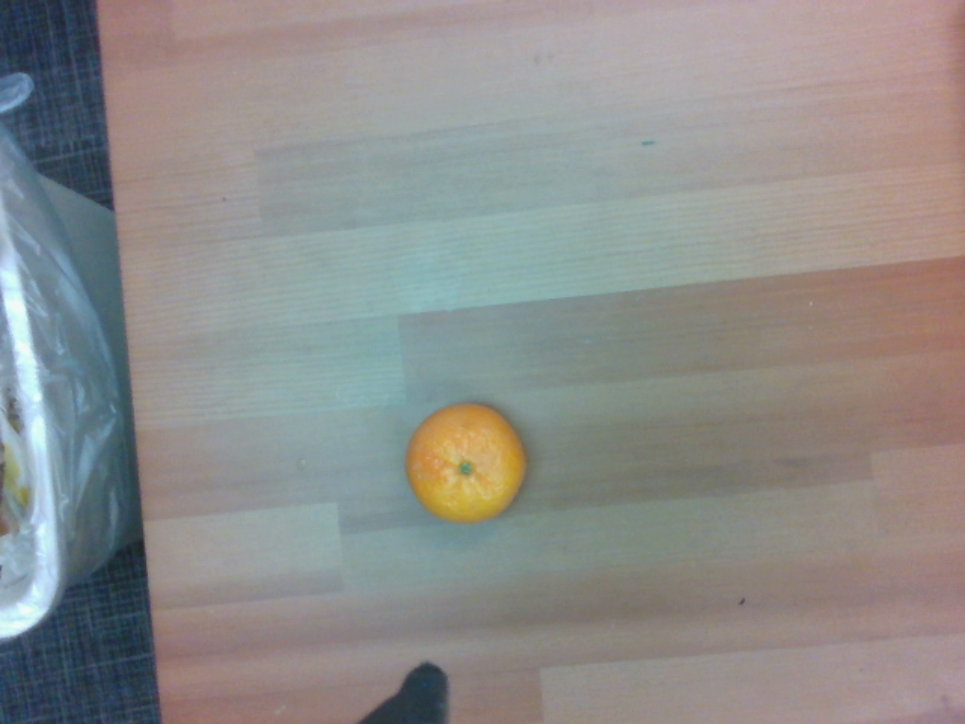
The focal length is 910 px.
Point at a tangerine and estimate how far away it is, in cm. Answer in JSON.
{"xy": [468, 456], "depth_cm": 40.6}
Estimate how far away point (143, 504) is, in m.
0.442
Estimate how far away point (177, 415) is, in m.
0.443
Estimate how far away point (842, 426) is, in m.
0.436
